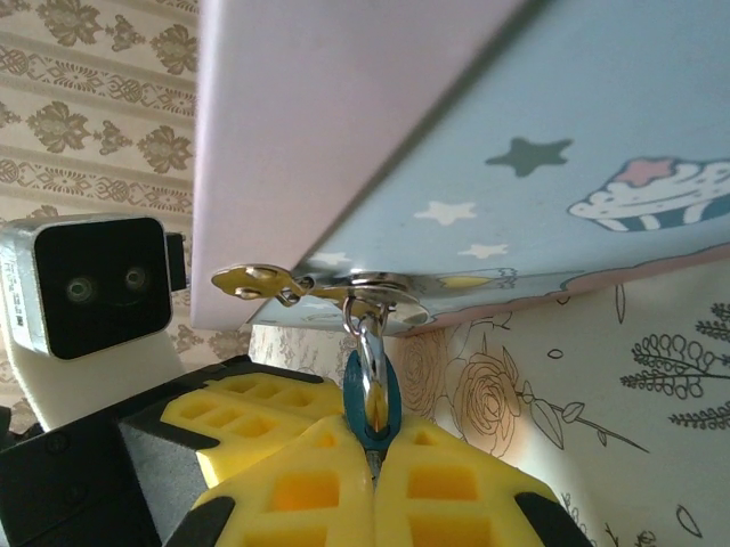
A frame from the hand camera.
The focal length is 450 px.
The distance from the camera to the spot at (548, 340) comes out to 3.8 inches.
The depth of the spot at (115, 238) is 5.7 inches.
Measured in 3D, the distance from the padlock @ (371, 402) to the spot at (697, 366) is 2.1 inches.
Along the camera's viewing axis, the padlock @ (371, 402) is 3.4 inches out.
